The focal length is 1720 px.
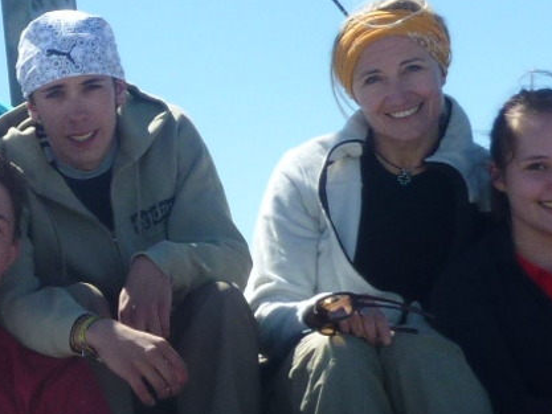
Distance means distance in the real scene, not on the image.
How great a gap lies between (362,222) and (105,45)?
784 mm

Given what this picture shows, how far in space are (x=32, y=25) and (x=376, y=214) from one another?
1003 mm

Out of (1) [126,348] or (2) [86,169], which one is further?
(2) [86,169]

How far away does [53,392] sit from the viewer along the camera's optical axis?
3.81m

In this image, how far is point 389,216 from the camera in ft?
14.1

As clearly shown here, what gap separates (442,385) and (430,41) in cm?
97

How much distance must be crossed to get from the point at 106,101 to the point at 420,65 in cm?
78

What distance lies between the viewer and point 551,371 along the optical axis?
3987 mm

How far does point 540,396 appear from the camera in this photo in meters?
3.97

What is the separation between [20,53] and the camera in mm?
4421

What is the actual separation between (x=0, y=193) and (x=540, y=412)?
1.29 m

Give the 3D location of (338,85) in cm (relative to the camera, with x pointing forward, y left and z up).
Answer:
(449, -16, 31)

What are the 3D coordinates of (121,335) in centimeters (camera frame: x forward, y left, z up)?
(374, 34, -28)

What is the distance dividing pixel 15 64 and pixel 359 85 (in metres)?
1.74

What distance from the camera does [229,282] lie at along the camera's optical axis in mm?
4205

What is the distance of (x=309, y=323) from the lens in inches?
157

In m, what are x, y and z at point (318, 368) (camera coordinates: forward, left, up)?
(3.83, -0.09, -0.36)

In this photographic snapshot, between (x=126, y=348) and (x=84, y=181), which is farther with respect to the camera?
(x=84, y=181)

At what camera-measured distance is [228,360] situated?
388 centimetres

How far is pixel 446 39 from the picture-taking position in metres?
4.42
